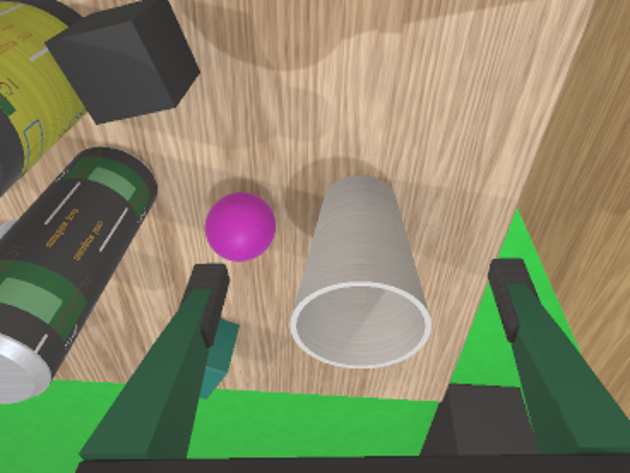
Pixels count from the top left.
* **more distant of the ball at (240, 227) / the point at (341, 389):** the point at (341, 389)
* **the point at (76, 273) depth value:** 22.6 cm
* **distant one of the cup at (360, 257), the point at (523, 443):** the point at (523, 443)
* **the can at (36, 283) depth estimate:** 21.1 cm
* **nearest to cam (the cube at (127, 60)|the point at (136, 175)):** the cube at (127, 60)
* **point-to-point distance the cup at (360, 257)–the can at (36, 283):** 14.1 cm
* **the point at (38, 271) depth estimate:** 21.4 cm
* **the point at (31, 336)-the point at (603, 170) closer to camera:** the point at (31, 336)
